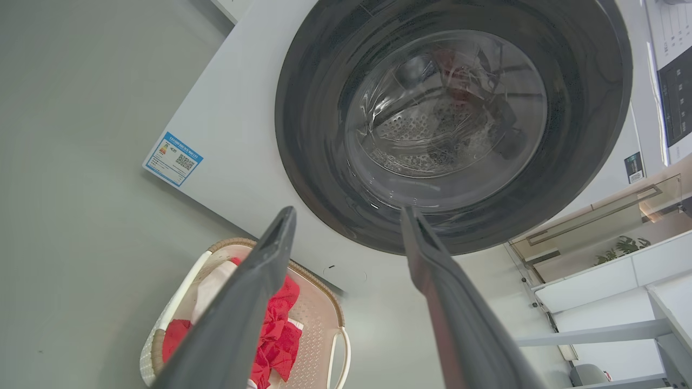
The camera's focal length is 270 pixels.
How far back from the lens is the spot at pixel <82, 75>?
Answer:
52 centimetres.
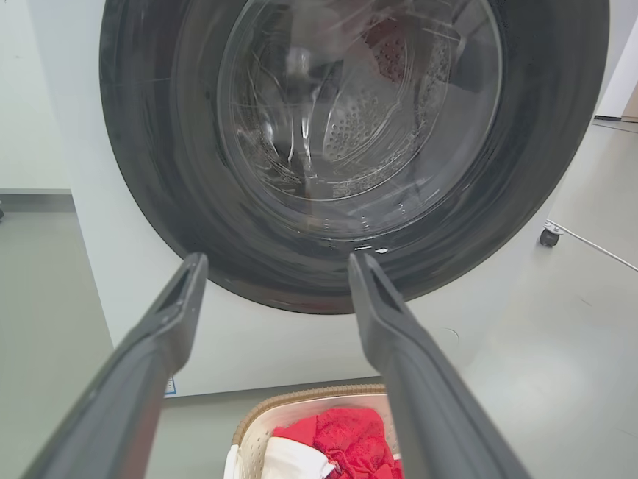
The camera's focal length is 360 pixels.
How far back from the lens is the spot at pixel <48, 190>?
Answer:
110 centimetres.
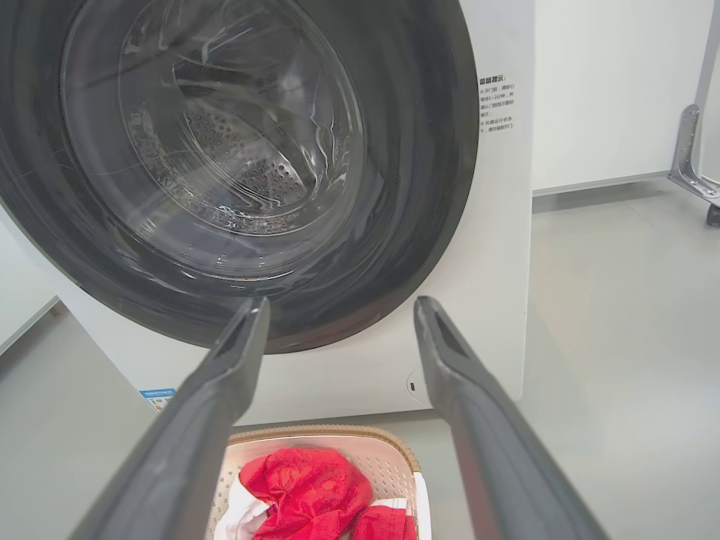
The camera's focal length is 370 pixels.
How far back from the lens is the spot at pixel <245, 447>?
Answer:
44 centimetres.
